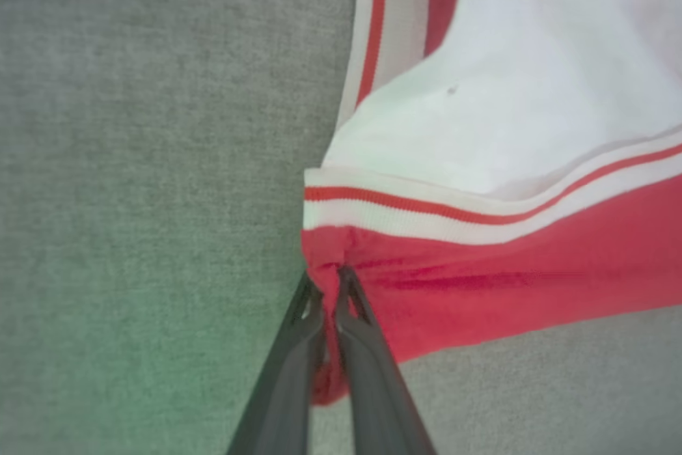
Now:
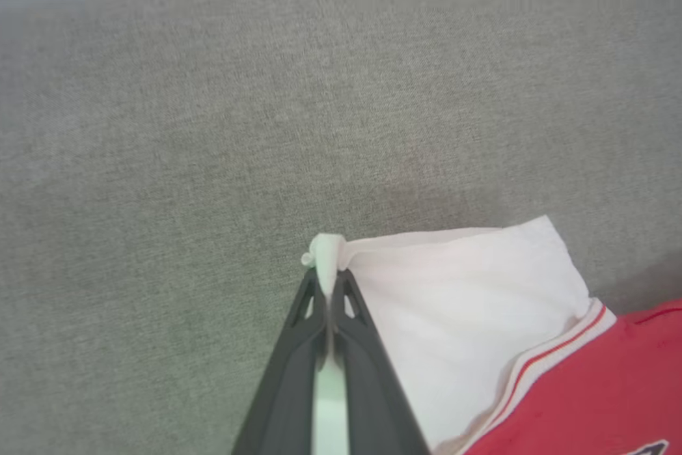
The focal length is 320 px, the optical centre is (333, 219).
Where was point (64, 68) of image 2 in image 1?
out of view
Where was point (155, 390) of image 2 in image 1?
[285, 54]
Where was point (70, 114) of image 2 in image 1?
out of view
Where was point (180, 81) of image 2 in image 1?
out of view
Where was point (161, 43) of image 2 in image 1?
out of view
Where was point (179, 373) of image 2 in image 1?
[328, 42]
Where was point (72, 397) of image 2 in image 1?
[144, 17]
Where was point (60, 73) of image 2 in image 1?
out of view
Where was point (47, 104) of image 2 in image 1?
out of view
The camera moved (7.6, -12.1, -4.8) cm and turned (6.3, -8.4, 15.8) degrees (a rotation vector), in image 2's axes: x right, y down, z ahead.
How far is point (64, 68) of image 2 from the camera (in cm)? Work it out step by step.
In image 1: out of view, so can't triangulate
Depth by eye ≈ 16.7 cm
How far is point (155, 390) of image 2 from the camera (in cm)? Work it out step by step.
In image 1: (285, 54)
Lens distortion: small
With the camera's turn undone = (285, 54) rotated by (-6.3, 8.4, -15.8) degrees = (297, 110)
Parallax in y = 110 - 390 = -280 px
Pixels from centre = 110 - 219 = -109 px
Depth = (focal length × move down - pixels from centre × move ahead) / parallax = (320 × (-12.1) - (-109) × (-4.8)) / (-280) = (-3872 - 523.2) / (-280) = -4395.2 / (-280) = 15.7 cm
